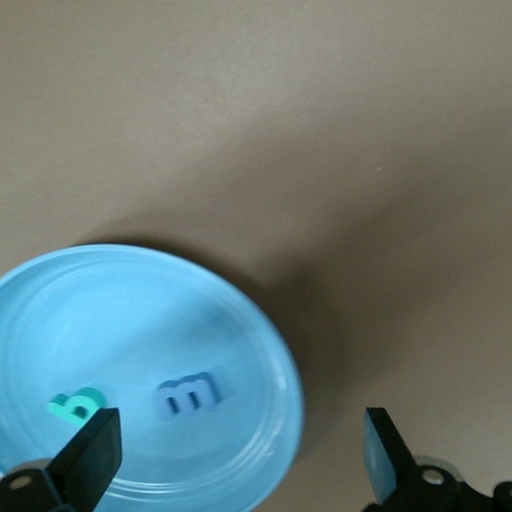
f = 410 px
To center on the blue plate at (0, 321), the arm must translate left.
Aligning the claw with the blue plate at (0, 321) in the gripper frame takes 14.2 centimeters left and 2.2 centimeters up.
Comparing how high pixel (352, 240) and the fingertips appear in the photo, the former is higher.
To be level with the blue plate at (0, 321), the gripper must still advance 6.9 centimeters.
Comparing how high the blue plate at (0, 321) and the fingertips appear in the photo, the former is higher.
